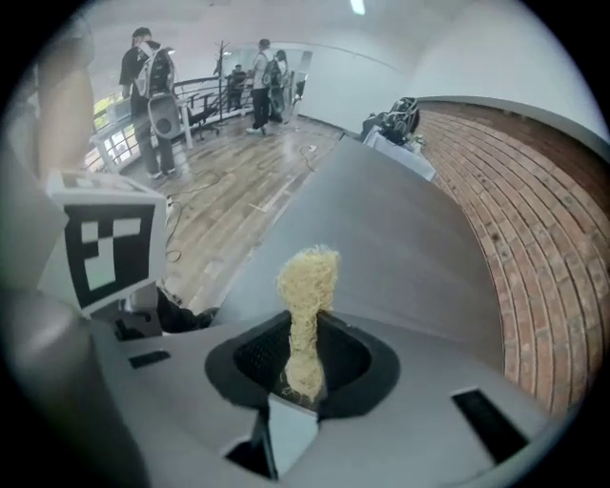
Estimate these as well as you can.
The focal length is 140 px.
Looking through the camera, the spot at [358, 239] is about 251 mm away.
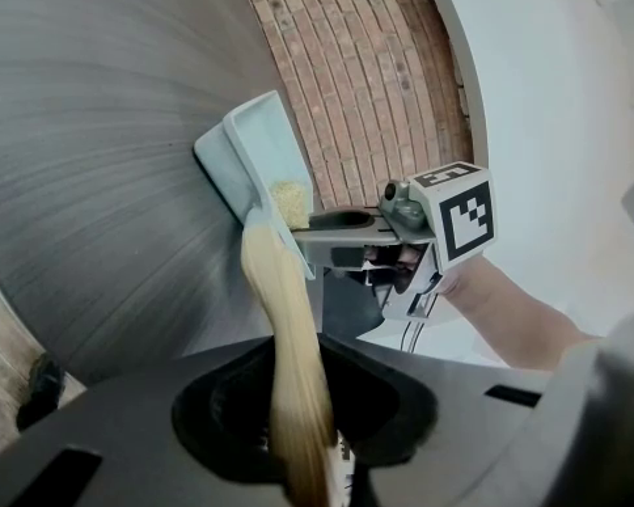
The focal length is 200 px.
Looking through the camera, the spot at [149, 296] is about 60 mm away.
